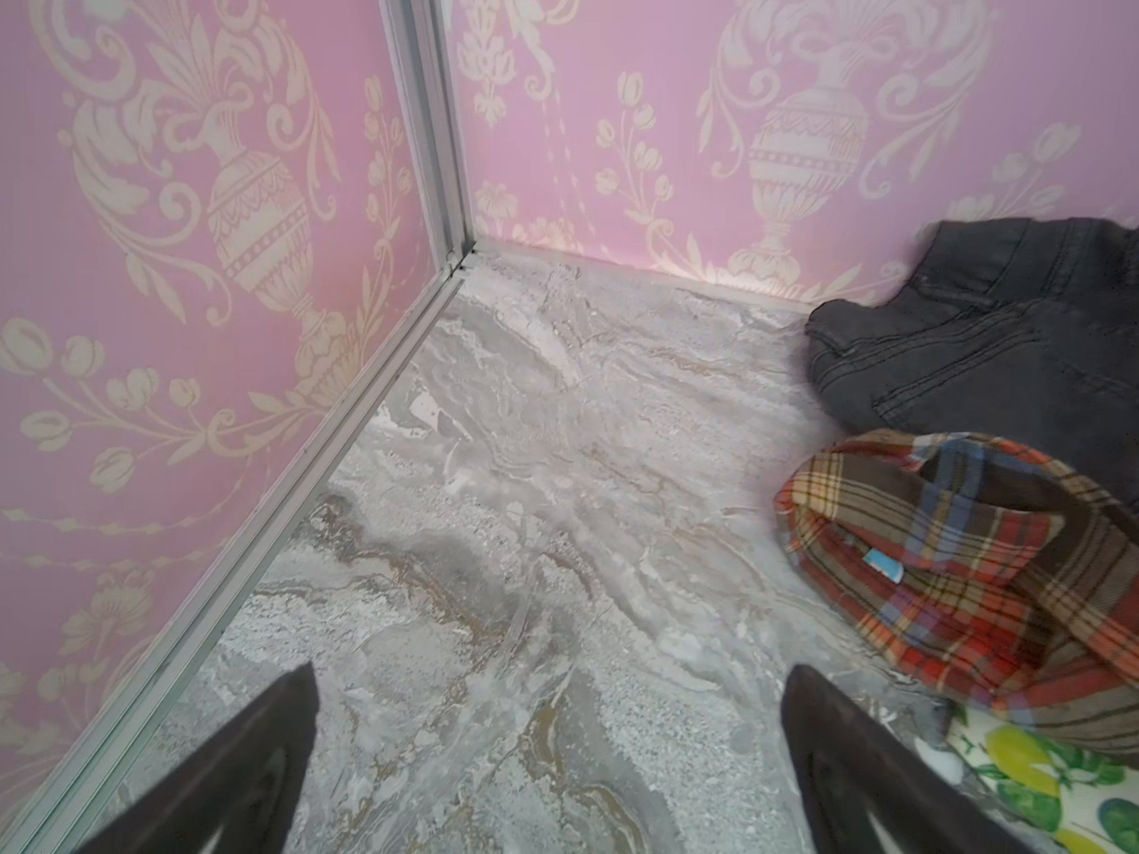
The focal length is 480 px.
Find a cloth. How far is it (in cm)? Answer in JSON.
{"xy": [1040, 609], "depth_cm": 24.2}
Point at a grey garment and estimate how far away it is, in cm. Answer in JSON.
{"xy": [1054, 336], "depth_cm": 31.7}
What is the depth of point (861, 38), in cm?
32.5
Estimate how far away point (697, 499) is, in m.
0.323
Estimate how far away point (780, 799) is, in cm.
22.7
